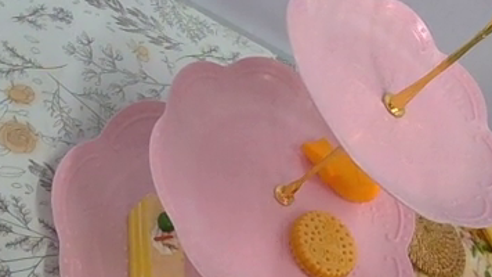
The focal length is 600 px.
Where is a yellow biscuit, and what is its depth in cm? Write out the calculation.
Location: (319, 236)
Endpoints: (295, 220), (349, 274)
Size in pixels = √((349 - 295)² + (274 - 220)²) = 76 px
Real size ≈ 4.8 cm
Depth = focal length × real size / size in pixels = 600 × 4.8 / 76 = 37.9 cm
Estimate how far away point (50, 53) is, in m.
0.477
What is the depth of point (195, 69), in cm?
37.7
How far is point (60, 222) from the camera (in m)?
0.392
